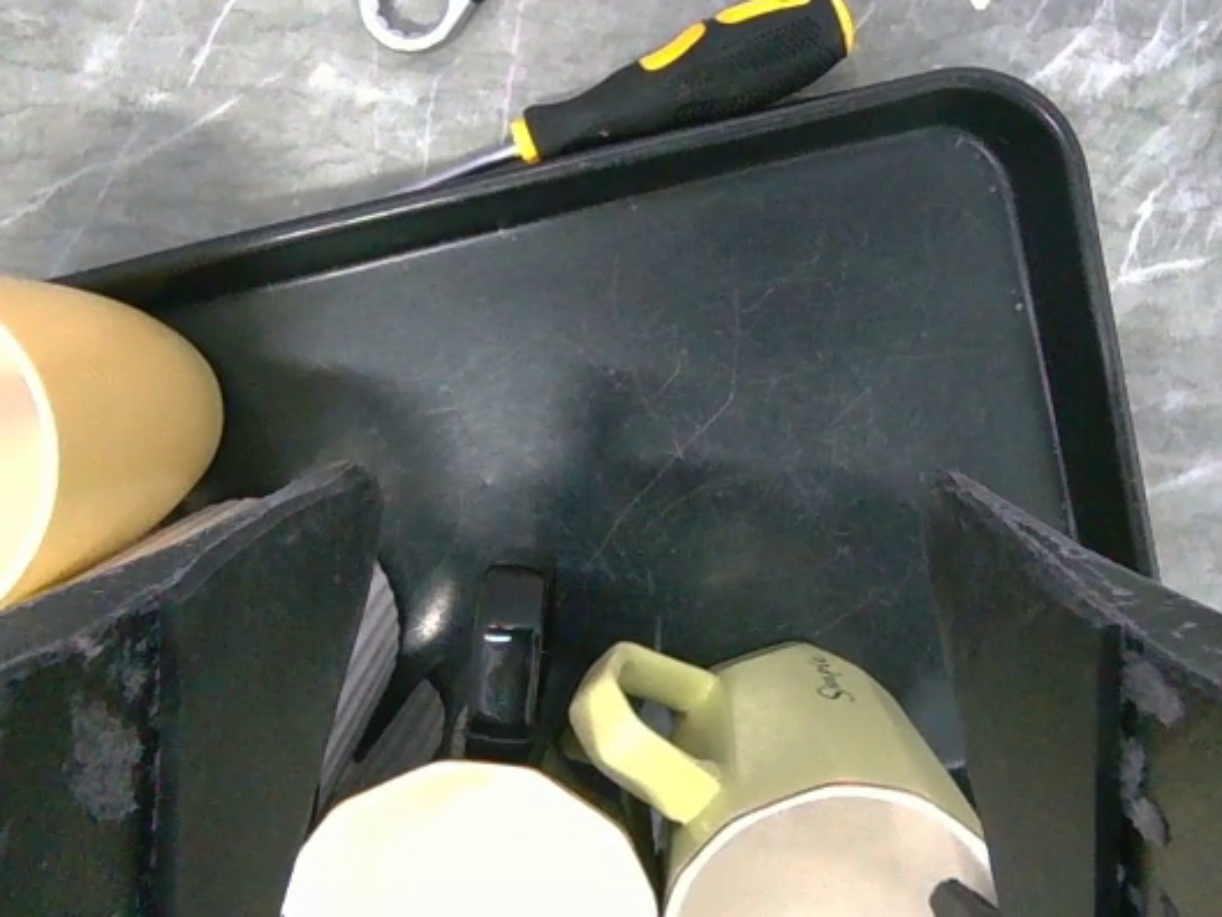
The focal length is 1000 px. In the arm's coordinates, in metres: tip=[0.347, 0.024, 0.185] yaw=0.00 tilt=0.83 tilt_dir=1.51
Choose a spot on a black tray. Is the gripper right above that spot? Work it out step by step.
Black tray: pixel (658, 350)
Going straight down, the gripper lands at: (631, 390)
Offset right in the picture ≈ 0.009 m
Offset up in the picture ≈ 0.013 m
Picture right, in the arm's axes = (cos(yaw), sin(yaw)) = (cos(0.00), sin(0.00)) = (1.000, 0.000)
Picture up, in the arm's axes = (-sin(yaw), cos(yaw)) = (0.000, 1.000)
Move = offset right · picture right + offset up · picture up = 0.009 · (1.000, 0.000) + 0.013 · (0.000, 1.000) = (0.009, 0.013) m
Target = tip + move = (0.347, 0.024) + (0.009, 0.013) = (0.356, 0.037) m
Length of the move = √(0.009² + 0.013²) = 0.016 m
Lined up (within 0.02 m)? 0.016 < 0.02, so yes
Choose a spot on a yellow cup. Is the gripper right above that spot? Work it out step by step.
Yellow cup: pixel (794, 779)
Going straight down, the gripper lands at: (631, 390)
Offset right in the picture ≈ 0.036 m
Offset up in the picture ≈ -0.079 m
Picture right, in the arm's axes = (cos(yaw), sin(yaw)) = (cos(0.00), sin(0.00)) = (1.000, 0.000)
Picture up, in the arm's axes = (-sin(yaw), cos(yaw)) = (0.000, 1.000)
Move = offset right · picture right + offset up · picture up = 0.036 · (1.000, 0.000) + (-0.079) · (0.000, 1.000) = (0.036, -0.079) m
Target = tip + move = (0.347, 0.024) + (0.036, -0.079) = (0.383, -0.055) m
Length of the move = √(0.036² + (-0.079)²) = 0.087 m
Lined up (within 0.02 m)? 0.087 ≥ 0.02, so no
